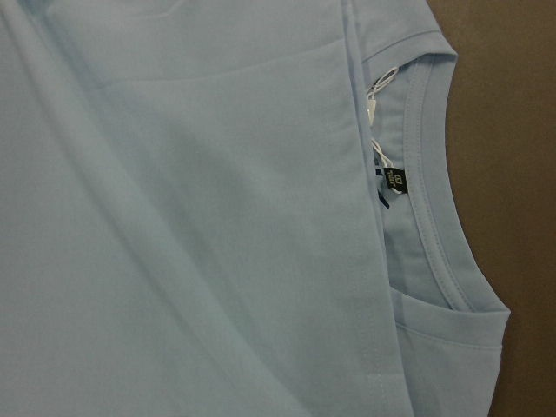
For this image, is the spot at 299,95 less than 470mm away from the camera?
Yep.
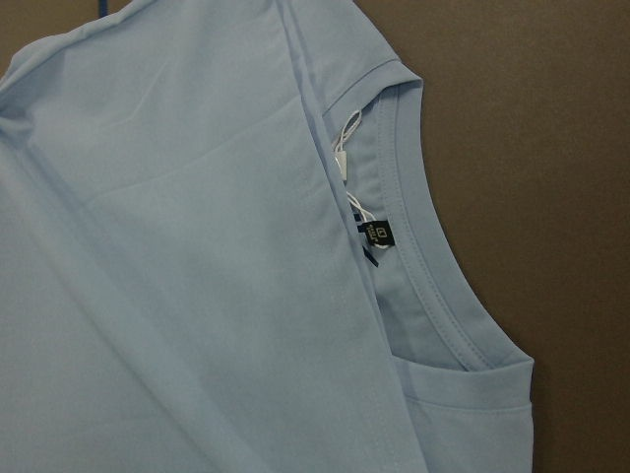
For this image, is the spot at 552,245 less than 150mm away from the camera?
Nope.
